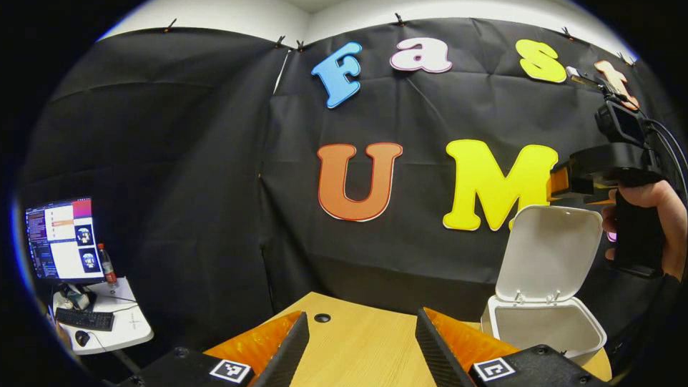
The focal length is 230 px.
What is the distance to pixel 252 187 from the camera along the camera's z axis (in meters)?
0.824

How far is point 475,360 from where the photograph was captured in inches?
2.38

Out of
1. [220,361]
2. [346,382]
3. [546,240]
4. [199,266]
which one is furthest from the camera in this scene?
[199,266]

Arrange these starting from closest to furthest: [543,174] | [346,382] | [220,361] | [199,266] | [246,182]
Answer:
[220,361], [346,382], [543,174], [199,266], [246,182]

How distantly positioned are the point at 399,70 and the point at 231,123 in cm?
62.2

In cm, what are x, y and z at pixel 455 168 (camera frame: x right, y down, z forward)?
(31.4, -8.9, 59.7)

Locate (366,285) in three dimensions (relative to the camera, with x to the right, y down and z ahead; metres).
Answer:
(0.072, 0.348, 0.709)

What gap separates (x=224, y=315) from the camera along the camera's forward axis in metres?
0.663

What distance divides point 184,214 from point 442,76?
0.955 metres

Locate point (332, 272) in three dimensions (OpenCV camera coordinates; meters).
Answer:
(-0.043, 0.315, 0.761)

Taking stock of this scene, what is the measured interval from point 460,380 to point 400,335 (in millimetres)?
600

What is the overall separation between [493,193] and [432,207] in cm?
19.0

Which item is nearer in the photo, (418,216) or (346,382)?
(346,382)

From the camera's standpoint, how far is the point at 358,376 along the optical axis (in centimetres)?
35.0

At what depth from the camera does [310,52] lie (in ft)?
2.657

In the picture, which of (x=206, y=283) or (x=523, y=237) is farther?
(x=206, y=283)

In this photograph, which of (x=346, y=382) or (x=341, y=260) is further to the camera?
(x=341, y=260)

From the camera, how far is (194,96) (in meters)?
0.617

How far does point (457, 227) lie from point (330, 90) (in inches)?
26.83

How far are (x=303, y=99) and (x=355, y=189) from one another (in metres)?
0.458

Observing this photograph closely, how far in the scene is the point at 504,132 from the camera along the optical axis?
52.8 centimetres

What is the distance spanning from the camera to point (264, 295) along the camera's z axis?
824mm

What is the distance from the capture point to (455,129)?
1.941ft
